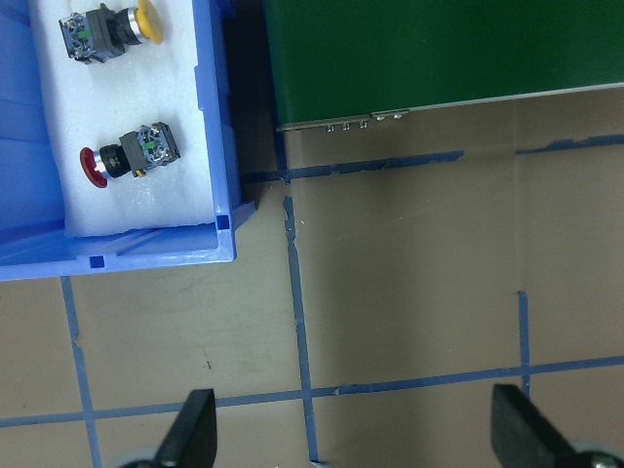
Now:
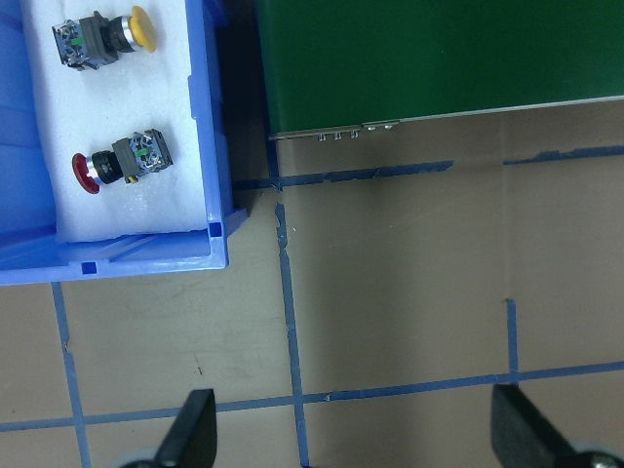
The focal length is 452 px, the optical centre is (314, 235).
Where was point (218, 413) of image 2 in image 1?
[224, 409]
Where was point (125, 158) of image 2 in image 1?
[132, 151]
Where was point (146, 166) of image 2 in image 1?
[154, 159]
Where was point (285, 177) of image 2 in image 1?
[293, 170]
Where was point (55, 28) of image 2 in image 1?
[61, 22]
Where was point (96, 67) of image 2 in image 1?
[102, 60]
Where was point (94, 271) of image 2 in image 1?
[101, 265]
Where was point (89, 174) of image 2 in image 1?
[96, 168]
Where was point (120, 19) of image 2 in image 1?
[126, 11]
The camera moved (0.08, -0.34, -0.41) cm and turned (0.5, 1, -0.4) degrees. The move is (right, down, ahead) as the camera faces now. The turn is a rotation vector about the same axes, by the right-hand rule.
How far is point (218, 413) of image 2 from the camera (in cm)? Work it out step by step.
Match in image 1: (224, 409)
Lens distortion: small
Corrected for the turn = (224, 409) rotated by (-0.5, -1, 0.4) degrees = (214, 414)
Parallax in x = 214 - 218 = -4 px, too small to triangulate
Depth ≈ 49.2 cm
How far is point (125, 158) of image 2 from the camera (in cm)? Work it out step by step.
Match in image 1: (132, 151)
Lens distortion: small
Corrected for the turn = (132, 151) rotated by (-0.5, -1, 0.4) degrees = (124, 153)
Parallax in y = 153 - 158 = -5 px, too small to triangulate
Depth ≈ 40.1 cm
